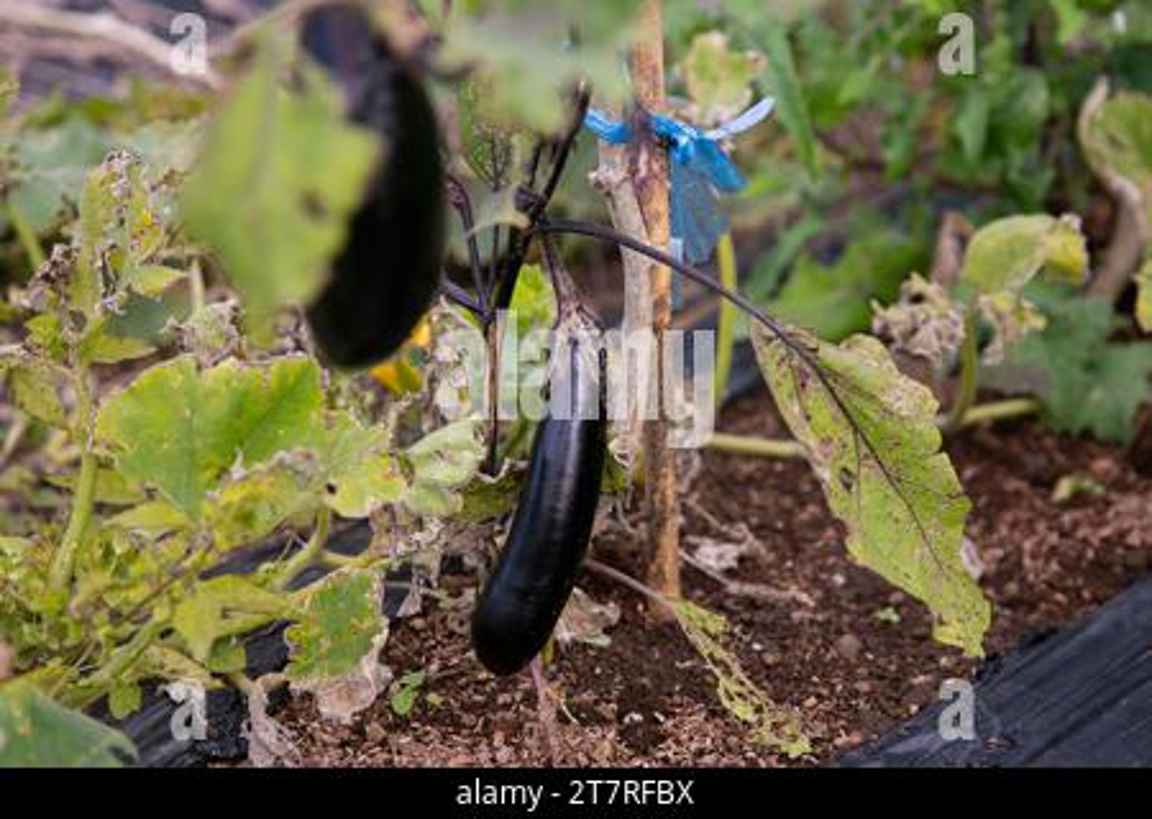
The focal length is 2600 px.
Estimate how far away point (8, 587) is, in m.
1.304
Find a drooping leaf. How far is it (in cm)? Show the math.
Location: (881, 469)
Edges: (797, 331), (979, 653)
Size in the image = √((979 - 797)² + (653 - 331)²) = 370 px
True size ≈ 19.5 cm
Distance from the camera = focal length × true size / size in the image = 2600 × 19.5 / 370 = 137.0 cm
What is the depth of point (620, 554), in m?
1.588
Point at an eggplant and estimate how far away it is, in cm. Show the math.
Location: (546, 520)
Edges: (503, 674), (584, 323)
Size in the image = √((584 - 503)² + (674 - 323)²) = 360 px
True size ≈ 18.0 cm
Distance from the camera = focal length × true size / size in the image = 2600 × 18.0 / 360 = 130.0 cm
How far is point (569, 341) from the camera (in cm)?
130.1
